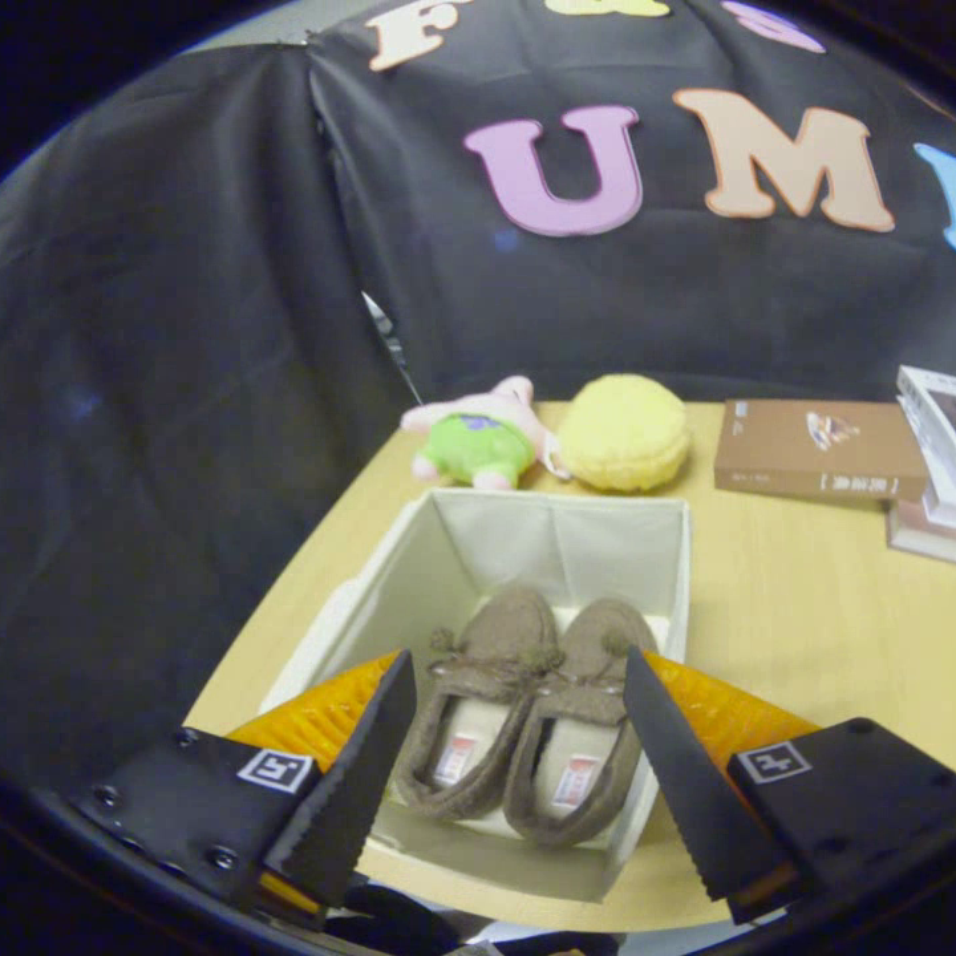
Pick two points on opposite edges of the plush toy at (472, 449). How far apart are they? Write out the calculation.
True size ≈ 17.9 cm
Edges: (412, 469), (543, 426)
Size in pixels = sqrt((543 - 412)^2 + (469 - 426)^2) = 138 px
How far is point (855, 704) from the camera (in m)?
0.258
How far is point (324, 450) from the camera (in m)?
0.711
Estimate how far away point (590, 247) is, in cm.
65.6
